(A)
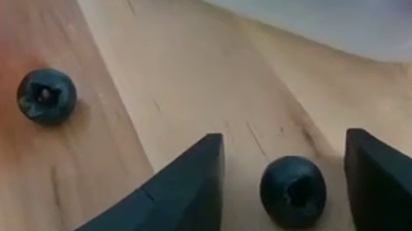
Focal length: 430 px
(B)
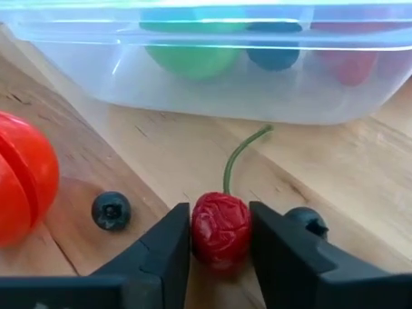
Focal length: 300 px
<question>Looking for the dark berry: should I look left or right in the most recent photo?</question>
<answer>Left.</answer>
